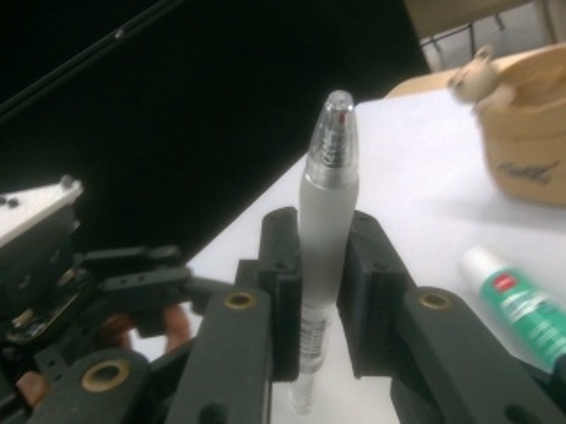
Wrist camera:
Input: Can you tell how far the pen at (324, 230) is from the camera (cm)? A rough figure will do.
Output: The depth is 8 centimetres.
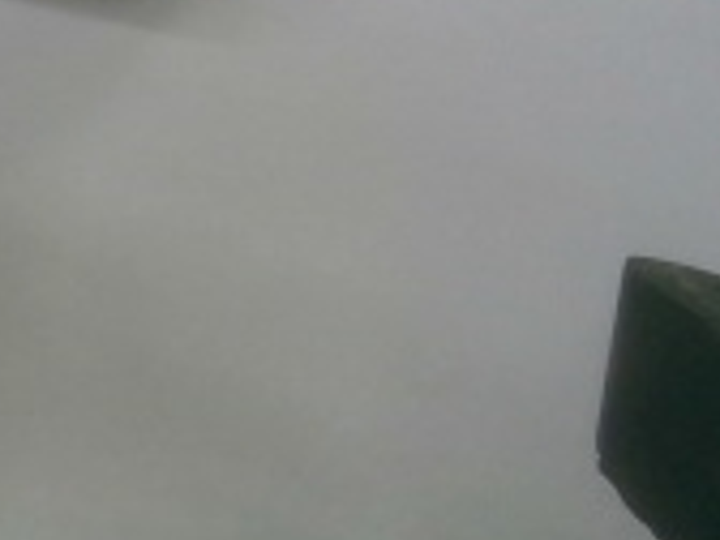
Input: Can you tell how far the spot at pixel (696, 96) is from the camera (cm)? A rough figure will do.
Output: The depth is 27 centimetres.
